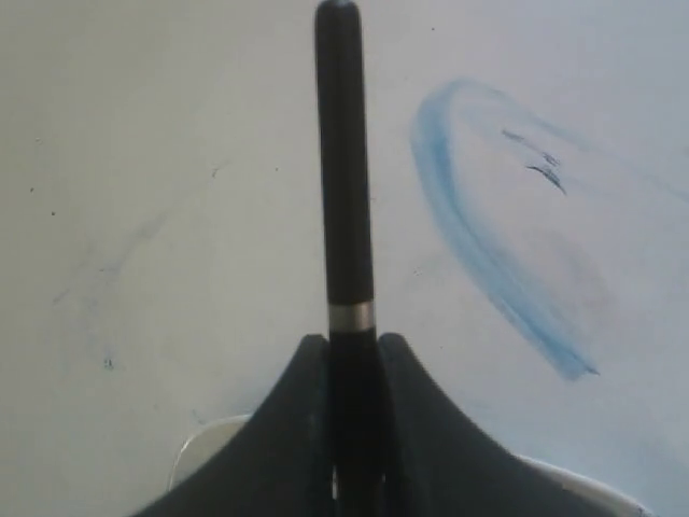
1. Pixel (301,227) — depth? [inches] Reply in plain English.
Pixel (301,227) lies at roughly 11.3 in from the camera.
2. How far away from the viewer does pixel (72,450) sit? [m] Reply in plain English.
Pixel (72,450) lies at roughly 0.309 m from the camera.
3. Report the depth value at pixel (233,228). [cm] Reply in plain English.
In this image, the depth of pixel (233,228) is roughly 29.8 cm.
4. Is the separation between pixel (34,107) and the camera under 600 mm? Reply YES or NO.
YES
